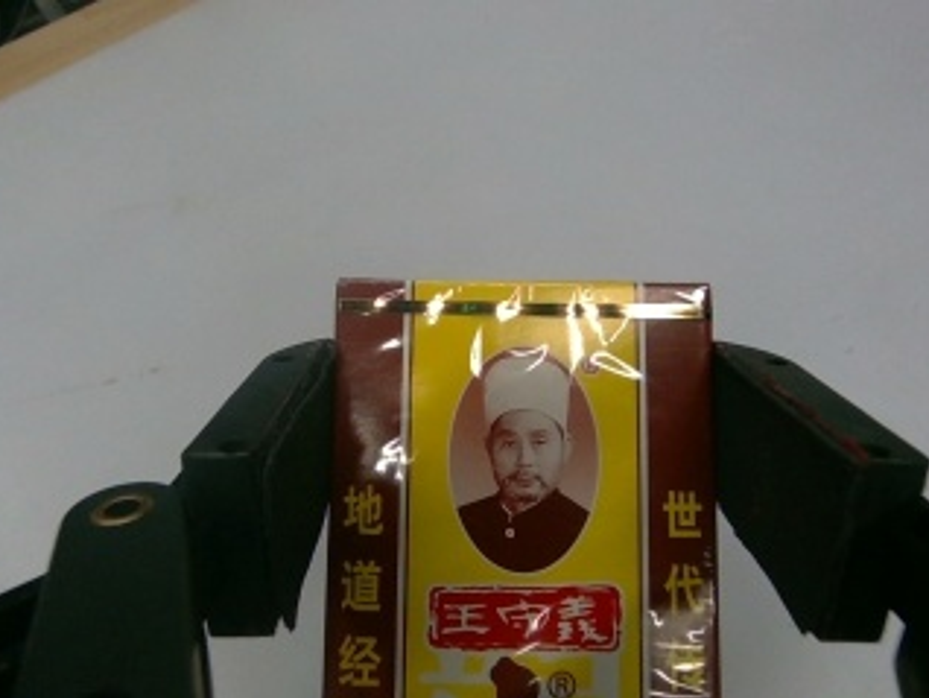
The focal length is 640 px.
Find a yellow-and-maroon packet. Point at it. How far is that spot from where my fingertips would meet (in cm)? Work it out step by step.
Where the fingertips would meet: at (513, 392), depth ≈ 11.4 cm
Yellow-and-maroon packet: at (524, 503), depth ≈ 9.3 cm
Ahead = object depth - fingertip depth = 9.3 - 11.4 = -2.1 cm
Right of the fingertips ≈ 0.0 cm
Down from the fingertips ≈ 1.5 cm
Total distance = √(ahead² + right² + down²) = √((-2.1)² + 0.0² + 1.5²) = 2.6 cm
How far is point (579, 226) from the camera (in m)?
0.199
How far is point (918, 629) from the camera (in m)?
0.065
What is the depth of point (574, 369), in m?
0.096
